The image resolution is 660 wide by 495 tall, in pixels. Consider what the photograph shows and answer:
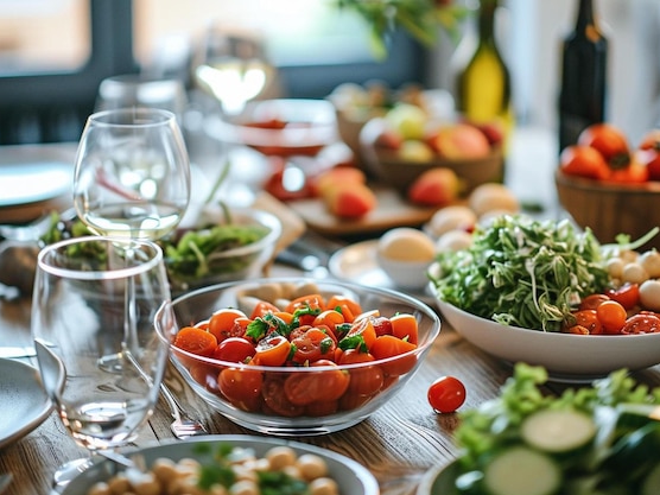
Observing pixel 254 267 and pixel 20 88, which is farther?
pixel 20 88

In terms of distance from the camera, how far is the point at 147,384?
36.0 inches

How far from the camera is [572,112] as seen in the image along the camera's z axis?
6.51 feet

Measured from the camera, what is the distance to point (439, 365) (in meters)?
1.29

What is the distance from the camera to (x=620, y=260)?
4.26ft

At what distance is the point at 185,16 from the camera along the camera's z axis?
3.86 meters

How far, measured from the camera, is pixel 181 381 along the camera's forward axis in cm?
123

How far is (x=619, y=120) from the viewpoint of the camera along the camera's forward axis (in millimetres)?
3420

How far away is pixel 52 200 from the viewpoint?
1985 mm

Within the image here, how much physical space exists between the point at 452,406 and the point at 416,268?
0.43m

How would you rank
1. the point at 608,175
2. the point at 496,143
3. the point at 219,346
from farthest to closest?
the point at 496,143, the point at 608,175, the point at 219,346

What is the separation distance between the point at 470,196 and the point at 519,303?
94 cm

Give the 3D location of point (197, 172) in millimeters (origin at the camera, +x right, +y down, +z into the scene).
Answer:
(-306, -173, 2333)

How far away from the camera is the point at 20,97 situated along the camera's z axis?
3.57m

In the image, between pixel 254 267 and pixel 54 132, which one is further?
pixel 54 132

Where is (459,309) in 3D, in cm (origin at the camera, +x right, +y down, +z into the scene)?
(16, 8, 127)

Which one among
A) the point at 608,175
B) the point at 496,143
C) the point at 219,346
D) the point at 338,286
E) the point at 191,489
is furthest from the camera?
the point at 496,143

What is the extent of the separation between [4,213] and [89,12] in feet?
5.90

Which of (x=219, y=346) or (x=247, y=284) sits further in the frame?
(x=247, y=284)

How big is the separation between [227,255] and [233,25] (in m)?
1.60

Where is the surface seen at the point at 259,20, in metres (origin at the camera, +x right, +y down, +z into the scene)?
(-0.28, -0.90, 4.02)

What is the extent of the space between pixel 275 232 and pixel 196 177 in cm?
77

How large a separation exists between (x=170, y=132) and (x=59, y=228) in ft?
1.07
